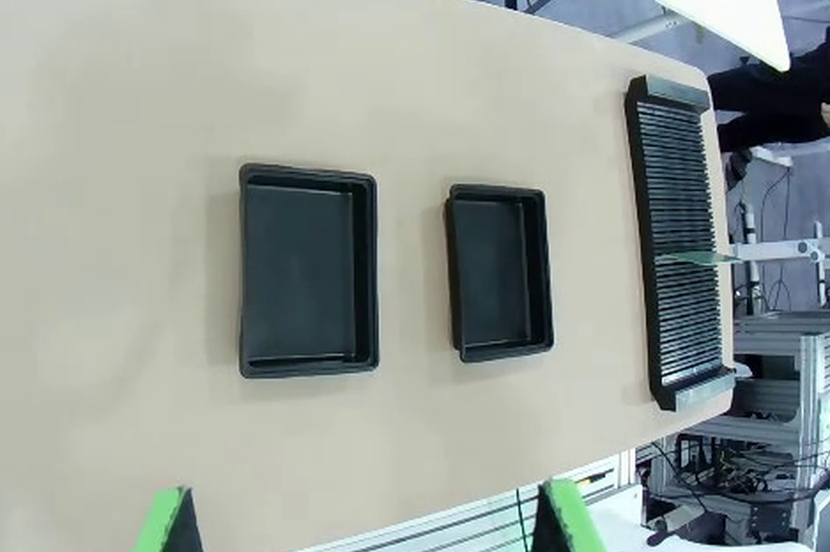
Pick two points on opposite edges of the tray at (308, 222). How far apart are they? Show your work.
Actual span ≈ 12.7 cm
Edge pixels: (243, 271), (376, 271)
Span in pixels = 376 - 243 = 133 px
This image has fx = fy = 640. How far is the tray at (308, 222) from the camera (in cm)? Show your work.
Distance from the camera = focal length * actual span / span in pixels = 640 * 12.7 / 133 = 61.1 cm
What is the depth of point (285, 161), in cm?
59.8
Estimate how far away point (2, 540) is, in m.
0.46
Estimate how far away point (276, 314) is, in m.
0.59
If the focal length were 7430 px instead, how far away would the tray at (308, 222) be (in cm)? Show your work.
Distance from the camera = focal length * actual span / span in pixels = 7430 * 12.7 / 133 = 709.5 cm
